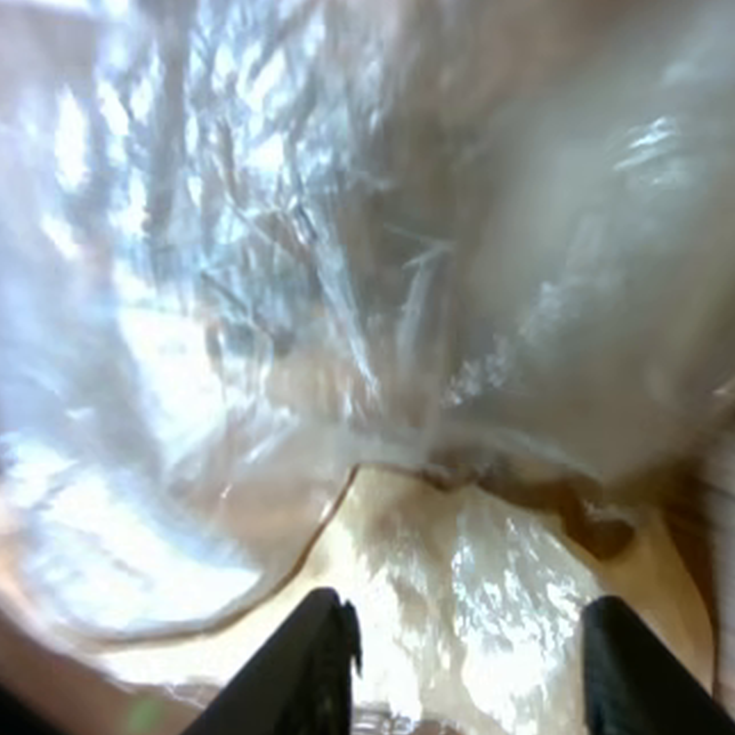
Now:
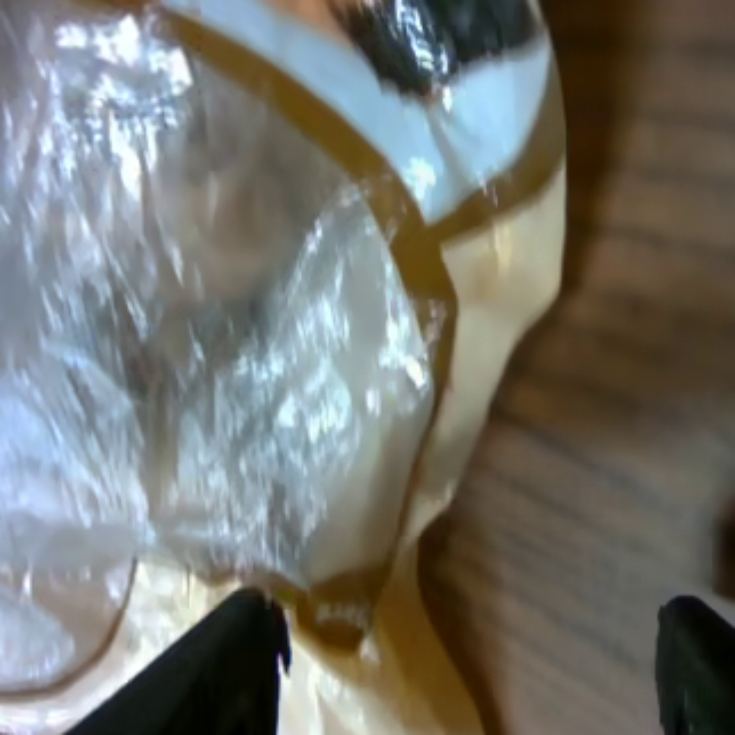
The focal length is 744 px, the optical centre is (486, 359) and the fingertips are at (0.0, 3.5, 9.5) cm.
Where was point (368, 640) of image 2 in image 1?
[638, 542]
